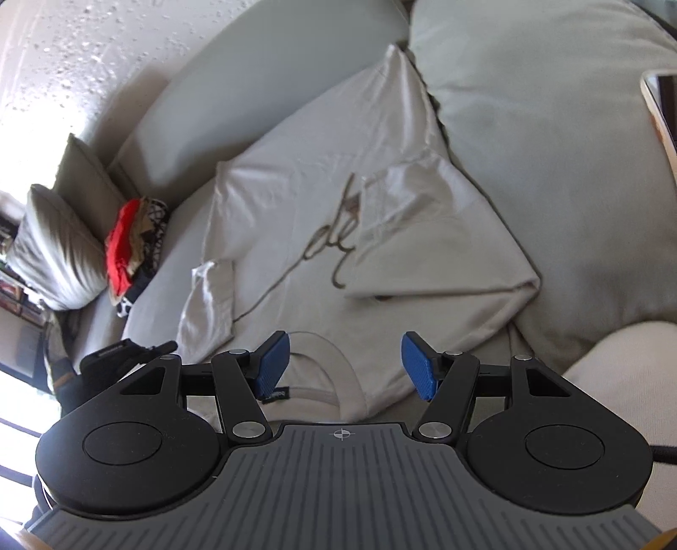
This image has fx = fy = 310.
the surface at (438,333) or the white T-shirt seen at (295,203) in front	The surface at (438,333).
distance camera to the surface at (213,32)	531mm.
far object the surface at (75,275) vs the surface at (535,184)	The surface at (75,275).
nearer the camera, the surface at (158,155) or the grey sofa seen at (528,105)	The grey sofa seen at (528,105).
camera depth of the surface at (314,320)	300mm.
